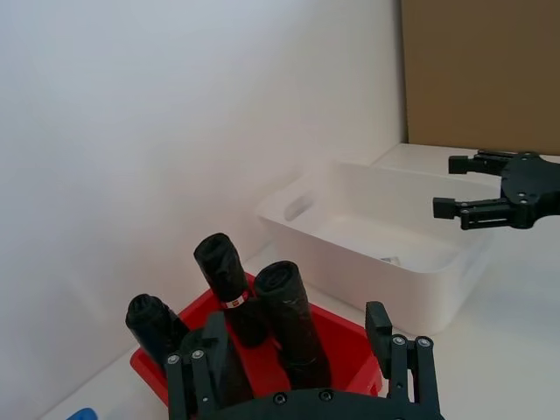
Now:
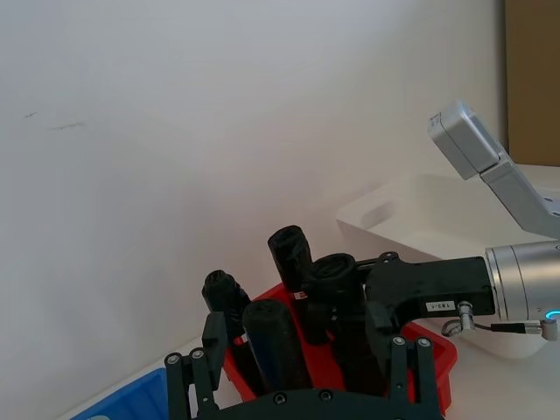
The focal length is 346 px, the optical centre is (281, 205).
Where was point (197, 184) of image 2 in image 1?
[103, 192]
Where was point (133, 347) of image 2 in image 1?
[42, 386]
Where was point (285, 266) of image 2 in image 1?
[215, 278]
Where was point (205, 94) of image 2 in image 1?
[102, 88]
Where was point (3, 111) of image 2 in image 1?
out of view
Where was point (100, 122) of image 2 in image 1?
out of view
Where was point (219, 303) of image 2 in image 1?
[148, 332]
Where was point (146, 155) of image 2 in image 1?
[34, 164]
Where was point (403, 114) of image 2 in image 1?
[316, 101]
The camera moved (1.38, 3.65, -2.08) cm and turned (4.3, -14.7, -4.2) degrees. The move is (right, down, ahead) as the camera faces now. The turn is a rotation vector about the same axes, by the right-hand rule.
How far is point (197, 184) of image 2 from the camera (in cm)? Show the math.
Match in image 1: (103, 192)
Lens distortion: small
With the camera's turn undone = (103, 192) rotated by (-4.3, 14.7, 4.2) degrees = (205, 209)
Disparity in y = 209 − 184 = 25 px
Pixels from centre = 209 − 205 = 4 px
Depth = (focal length × move down − pixels from centre × move ahead) / disparity = (346 × 3.65 − 4 × (-2.08)) / 25 = (1262.9 − (-8.32)) / 25 = 1271.22 / 25 = 50.8 cm
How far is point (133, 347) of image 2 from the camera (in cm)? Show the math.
Match in image 1: (42, 386)
Lens distortion: small
With the camera's turn undone = (42, 386) rotated by (-4.3, 14.7, 4.2) degrees = (138, 380)
Disparity in y = 380 − 347 = 33 px
Pixels from centre = 380 − 205 = 175 px
Depth = (focal length × move down − pixels from centre × move ahead) / disparity = (346 × 3.65 − 175 × (-2.08)) / 33 = (1262.9 − (-364)) / 33 = 1626.9 / 33 = 49.3 cm
